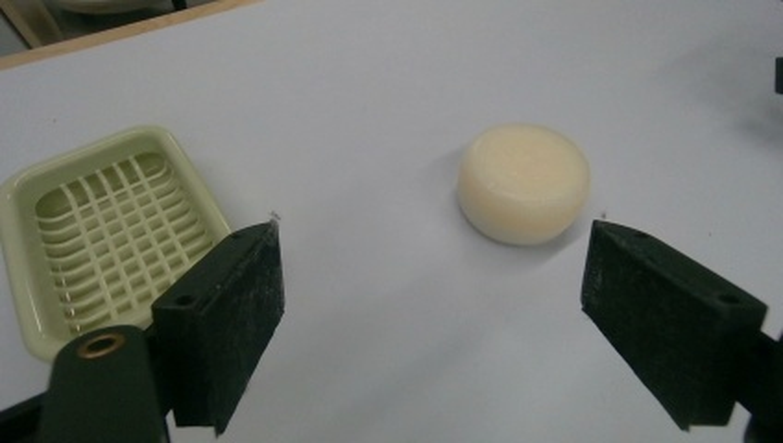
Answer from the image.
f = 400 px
Operator: Which side of the image, right or left, is farther from the round cream-coloured soap?
A) right
B) left
Robot: B
Operator: If the robot shifts sideways to the camera's left, does it go toward or away from the round cream-coloured soap?
A) away from
B) toward
Robot: A
Operator: If this photo were rotated 180 degrees, would the soap dish located at (113, 220) end up left of centre?
A) yes
B) no
Robot: B
